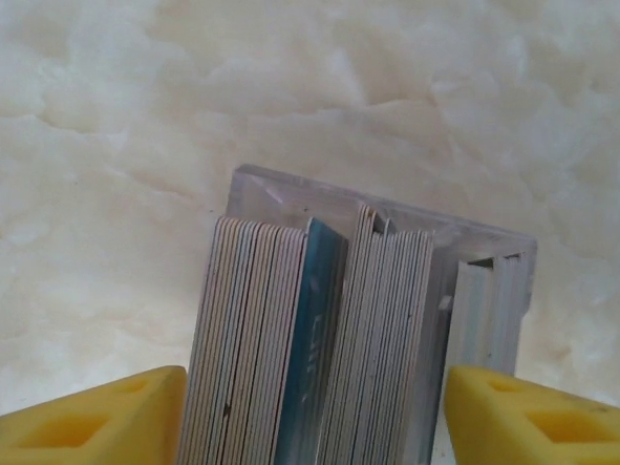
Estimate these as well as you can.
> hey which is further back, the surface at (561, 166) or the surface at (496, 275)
the surface at (561, 166)
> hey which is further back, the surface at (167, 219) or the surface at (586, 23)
the surface at (586, 23)
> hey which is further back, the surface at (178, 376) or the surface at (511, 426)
the surface at (178, 376)
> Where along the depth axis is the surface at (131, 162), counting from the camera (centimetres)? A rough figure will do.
approx. 15 centimeters
